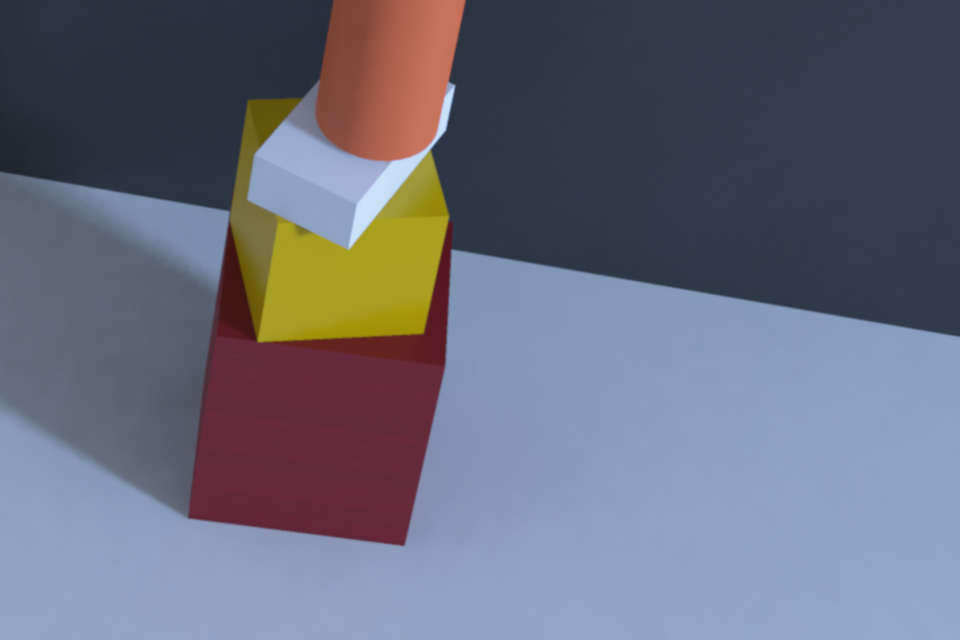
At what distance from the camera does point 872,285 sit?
1.218m

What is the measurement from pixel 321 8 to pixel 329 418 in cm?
14.3

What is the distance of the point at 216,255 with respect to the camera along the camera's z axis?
1203 mm

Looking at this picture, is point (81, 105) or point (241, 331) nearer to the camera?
point (241, 331)

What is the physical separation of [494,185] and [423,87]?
0.196m

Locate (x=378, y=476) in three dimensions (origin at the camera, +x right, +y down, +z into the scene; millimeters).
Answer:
(-31, 48, 1106)

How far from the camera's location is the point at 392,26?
3.230ft

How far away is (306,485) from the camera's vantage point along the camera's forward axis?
111.0cm

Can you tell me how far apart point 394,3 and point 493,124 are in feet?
0.667

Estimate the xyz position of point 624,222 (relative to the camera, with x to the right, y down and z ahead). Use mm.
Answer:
(49, -33, 1206)

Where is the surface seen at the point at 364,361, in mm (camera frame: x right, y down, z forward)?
(-34, 12, 1068)

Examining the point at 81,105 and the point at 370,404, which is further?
the point at 81,105

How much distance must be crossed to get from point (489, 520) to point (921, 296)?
18.1 cm

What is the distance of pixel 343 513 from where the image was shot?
1119 mm

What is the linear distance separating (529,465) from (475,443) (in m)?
0.019

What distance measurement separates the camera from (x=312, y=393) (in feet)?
3.540

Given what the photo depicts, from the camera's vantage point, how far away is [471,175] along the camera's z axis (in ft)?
3.924

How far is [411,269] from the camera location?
1.053m

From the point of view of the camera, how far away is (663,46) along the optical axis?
1.148 meters

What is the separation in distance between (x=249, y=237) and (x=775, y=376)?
222 mm
